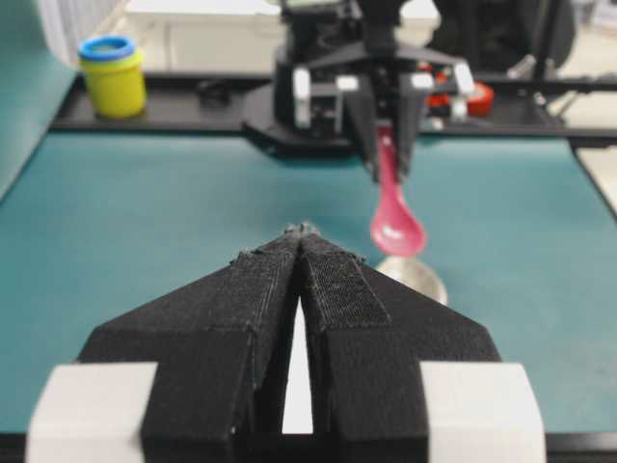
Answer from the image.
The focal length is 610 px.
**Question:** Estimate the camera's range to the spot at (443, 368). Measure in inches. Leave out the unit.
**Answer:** 2.4

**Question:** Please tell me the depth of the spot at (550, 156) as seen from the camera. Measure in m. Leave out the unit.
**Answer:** 0.693

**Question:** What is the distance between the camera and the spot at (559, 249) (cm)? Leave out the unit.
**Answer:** 55.7

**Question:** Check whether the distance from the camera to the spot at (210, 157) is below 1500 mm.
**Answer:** Yes.

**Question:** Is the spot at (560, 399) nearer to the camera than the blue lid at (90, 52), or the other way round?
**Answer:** spot at (560, 399)

